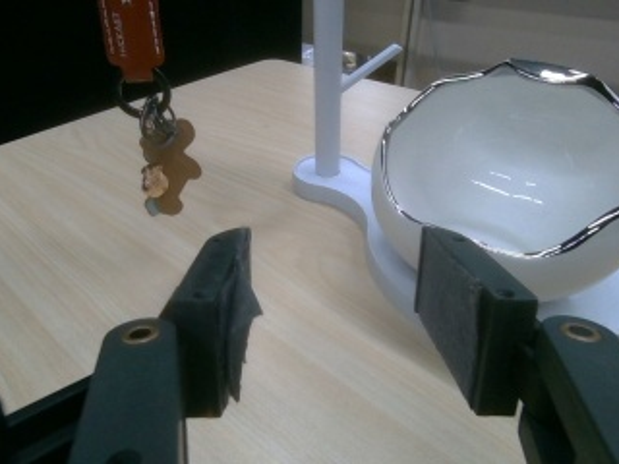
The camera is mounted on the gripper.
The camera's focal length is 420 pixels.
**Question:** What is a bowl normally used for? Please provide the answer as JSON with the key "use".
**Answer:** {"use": "holding food or small items"}

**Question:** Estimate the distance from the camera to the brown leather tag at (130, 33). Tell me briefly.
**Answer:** Approximately 18.1 cm.

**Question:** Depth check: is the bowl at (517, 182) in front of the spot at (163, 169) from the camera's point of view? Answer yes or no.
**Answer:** No.

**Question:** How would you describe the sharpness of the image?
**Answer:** The image is somewhat soft and grainy, although the main objects remain recognisable.

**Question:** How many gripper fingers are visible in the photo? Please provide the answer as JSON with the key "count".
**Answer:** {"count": 2}

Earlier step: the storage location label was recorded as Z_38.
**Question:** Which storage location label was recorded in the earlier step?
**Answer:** The label was Z_38.

